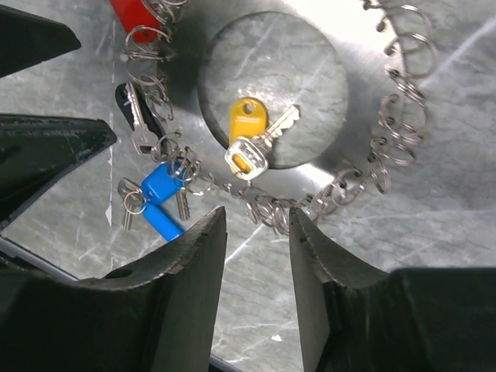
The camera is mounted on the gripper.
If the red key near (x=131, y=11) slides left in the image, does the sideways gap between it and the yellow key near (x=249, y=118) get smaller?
no
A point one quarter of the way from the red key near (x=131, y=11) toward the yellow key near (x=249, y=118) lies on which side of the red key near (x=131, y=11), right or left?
right
